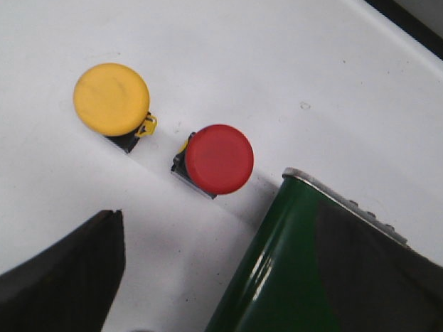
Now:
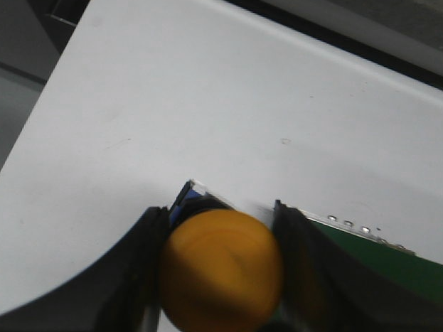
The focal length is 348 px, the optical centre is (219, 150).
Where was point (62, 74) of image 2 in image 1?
out of view
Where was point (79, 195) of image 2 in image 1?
[50, 101]
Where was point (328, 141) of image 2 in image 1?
[355, 115]
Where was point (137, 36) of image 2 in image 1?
out of view
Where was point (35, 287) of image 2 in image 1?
out of view
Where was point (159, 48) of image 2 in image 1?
out of view
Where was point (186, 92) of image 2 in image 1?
[207, 17]
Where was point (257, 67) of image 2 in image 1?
[295, 11]
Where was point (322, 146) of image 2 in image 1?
[347, 119]
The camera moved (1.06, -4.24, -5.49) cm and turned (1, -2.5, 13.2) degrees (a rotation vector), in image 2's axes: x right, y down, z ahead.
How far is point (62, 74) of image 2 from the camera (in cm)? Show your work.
In image 1: out of view, so can't triangulate
Depth by eye ≈ 32.6 cm
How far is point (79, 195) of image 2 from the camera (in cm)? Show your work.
In image 1: (50, 101)
Lens distortion: small
With the camera's turn undone = (50, 101) rotated by (-1, 2.5, -13.2) degrees = (63, 145)
Parallax in y = 145 − 195 = -50 px
Pixels from centre = 145 − 150 = -5 px
Depth = (focal length × move down − pixels from centre × move ahead) / parallax = (348 × (-4.24) − (-5) × (-5.49)) / (-50) = (-1475.52 − 27.45) / (-50) = -1502.97 / (-50) = 30.1 cm
